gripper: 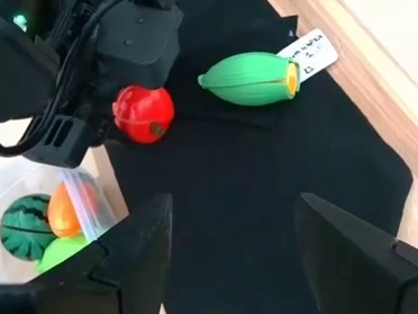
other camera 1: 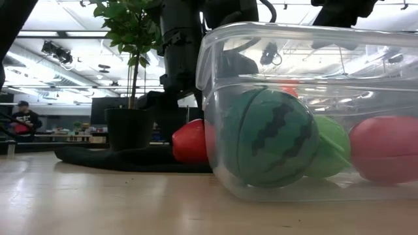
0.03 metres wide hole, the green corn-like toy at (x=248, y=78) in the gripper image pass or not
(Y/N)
N
